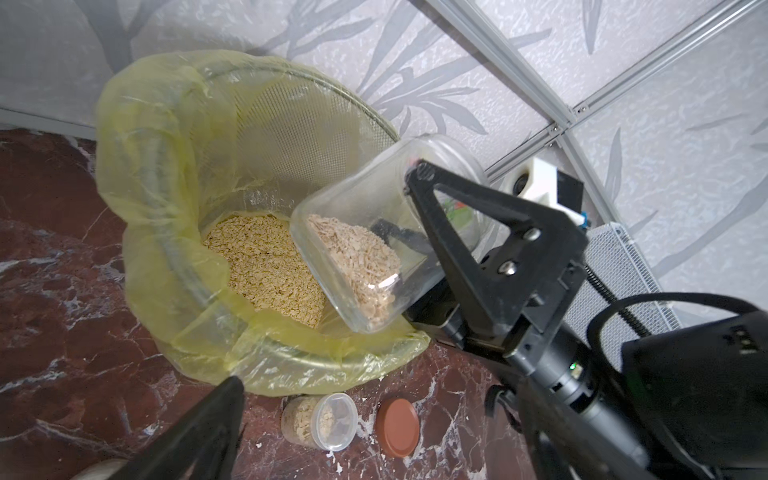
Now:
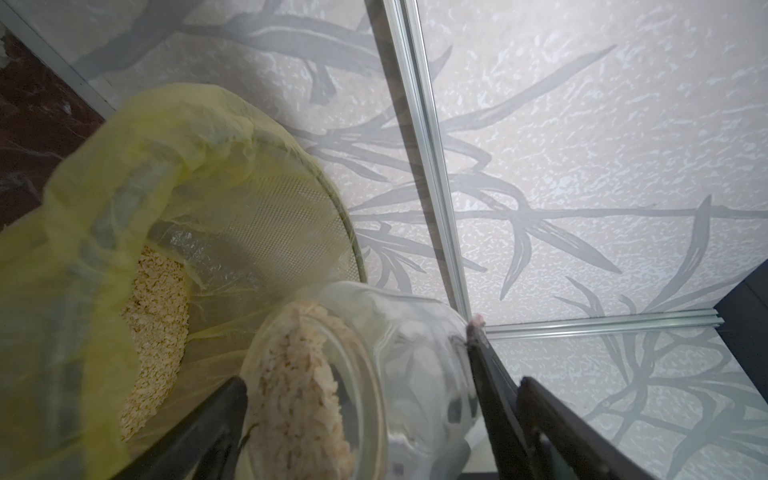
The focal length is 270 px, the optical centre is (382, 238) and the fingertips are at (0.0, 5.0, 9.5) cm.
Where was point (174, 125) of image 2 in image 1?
[136, 109]
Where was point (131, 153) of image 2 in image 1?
[128, 147]
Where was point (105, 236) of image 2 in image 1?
[152, 202]
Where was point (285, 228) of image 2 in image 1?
[307, 138]
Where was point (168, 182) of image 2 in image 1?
[167, 152]
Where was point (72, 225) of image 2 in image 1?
[130, 204]
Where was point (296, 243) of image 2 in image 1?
[323, 144]
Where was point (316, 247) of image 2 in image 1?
[337, 136]
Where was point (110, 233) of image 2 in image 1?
[153, 199]
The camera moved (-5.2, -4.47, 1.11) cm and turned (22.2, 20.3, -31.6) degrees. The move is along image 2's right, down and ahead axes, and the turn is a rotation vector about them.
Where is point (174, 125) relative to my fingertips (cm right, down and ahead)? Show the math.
Match in image 1: (136, 109)
Lens distortion: small, but non-square pixels can throw off triangulation
Estimated depth ≈ 11.7 cm
Right of the camera ≈ -9.1 cm
Down from the camera ≈ -4.6 cm
From the fingertips = (right, down, depth) - fingertips = (-9.1, -4.6, 11.7) - (0.0, 5.0, 9.5) = (-9.1, -9.6, 2.2) cm
If I closed now, would that point be between the fingertips? no
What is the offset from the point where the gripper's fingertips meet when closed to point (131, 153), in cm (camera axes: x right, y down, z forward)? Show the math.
Match in image 1: (128, 147)
Lens distortion: small
Without the rotation = (128, 147) rotated by (-22.2, -20.3, 31.6) degrees = (41, 59)
Disparity in y = 59 - 153 = -94 px
Pixels from centre = 59 - 238 = -179 px
Depth = (focal length · move down - pixels from centre · move ahead) / disparity = (270 · (-4.47) - (-179) · 1.11) / (-94) = (-1206.9 - (-198.69)) / (-94) = -1008.21 / (-94) = 10.7 cm
Right of the camera ≈ -10.0 cm
Down from the camera ≈ -3.2 cm
From the fingertips = (right, down, depth) - fingertips = (-10.0, -3.2, 10.7) - (0.0, 5.0, 9.5) = (-10.0, -8.2, 1.2) cm
If I closed now, would that point be between the fingertips? no
